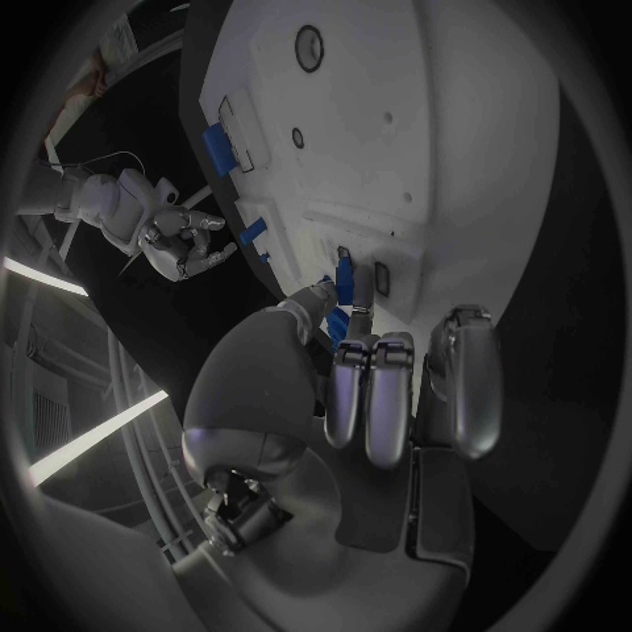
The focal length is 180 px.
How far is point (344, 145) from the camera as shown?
0.263 feet

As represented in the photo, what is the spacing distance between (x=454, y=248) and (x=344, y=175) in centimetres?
7.0

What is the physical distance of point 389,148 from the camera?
0.209ft

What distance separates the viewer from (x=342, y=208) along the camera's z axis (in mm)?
124

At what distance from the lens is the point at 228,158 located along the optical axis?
0.617ft

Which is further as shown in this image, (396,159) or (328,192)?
(328,192)

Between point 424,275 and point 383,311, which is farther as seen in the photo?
point 383,311

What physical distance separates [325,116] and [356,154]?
0.026 metres

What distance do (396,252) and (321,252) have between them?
0.086m

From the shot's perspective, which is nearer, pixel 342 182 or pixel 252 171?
pixel 342 182

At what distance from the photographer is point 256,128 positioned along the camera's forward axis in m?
0.128

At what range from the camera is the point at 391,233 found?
103 mm

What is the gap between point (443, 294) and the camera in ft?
0.313

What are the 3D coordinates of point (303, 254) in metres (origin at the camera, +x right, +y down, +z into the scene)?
(-0.021, -0.065, 0.226)

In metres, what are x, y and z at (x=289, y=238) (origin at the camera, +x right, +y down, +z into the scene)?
(-0.041, -0.085, 0.231)

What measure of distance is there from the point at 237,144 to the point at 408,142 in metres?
0.175

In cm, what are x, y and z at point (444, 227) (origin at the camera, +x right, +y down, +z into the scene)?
(6.3, -3.7, 7.3)

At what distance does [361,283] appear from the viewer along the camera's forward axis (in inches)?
5.01

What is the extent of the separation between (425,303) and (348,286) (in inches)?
2.24

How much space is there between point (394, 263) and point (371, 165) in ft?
0.163

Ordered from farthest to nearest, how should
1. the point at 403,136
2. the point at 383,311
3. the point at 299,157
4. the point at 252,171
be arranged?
the point at 252,171, the point at 383,311, the point at 299,157, the point at 403,136

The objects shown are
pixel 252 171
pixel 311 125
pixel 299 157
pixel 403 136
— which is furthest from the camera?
pixel 252 171

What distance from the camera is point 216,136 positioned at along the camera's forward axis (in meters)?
0.164
